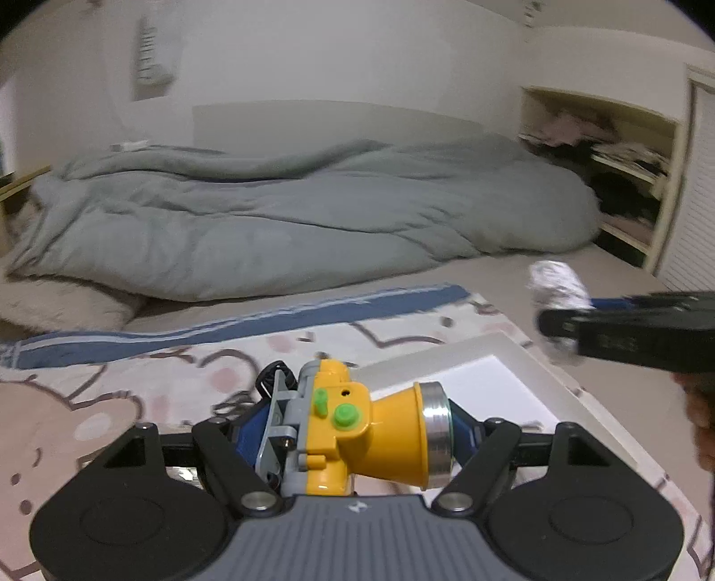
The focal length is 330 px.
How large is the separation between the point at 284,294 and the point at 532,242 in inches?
29.18

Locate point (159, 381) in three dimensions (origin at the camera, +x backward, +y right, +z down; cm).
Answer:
(-41.9, -28.7, 8.0)

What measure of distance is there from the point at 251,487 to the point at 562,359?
8.02 inches

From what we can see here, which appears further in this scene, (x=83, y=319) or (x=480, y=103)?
(x=480, y=103)

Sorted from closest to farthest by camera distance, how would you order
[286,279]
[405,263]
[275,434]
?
[275,434] → [286,279] → [405,263]

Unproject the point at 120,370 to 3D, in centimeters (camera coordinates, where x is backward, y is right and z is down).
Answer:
(-42.4, -37.0, 6.9)

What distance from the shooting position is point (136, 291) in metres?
0.539

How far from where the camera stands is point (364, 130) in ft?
3.464

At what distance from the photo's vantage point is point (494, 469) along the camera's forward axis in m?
0.071

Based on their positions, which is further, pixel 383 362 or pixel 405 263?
pixel 405 263

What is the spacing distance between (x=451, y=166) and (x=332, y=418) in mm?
1088

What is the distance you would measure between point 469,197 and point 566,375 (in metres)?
0.584

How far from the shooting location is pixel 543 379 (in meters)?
0.435

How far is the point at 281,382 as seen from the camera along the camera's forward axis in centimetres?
14.5

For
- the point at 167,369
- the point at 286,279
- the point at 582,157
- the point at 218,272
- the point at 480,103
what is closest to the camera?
the point at 167,369

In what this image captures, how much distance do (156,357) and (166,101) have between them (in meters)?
0.885

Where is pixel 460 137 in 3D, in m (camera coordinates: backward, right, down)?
(-1.032, 0.373, -0.685)

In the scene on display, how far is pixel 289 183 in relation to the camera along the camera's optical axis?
0.787 metres

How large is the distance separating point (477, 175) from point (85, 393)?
119.3cm

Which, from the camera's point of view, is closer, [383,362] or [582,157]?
[383,362]

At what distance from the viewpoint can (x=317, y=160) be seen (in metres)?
0.907

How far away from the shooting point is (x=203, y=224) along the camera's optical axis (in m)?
0.636

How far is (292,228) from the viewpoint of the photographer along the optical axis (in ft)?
2.226
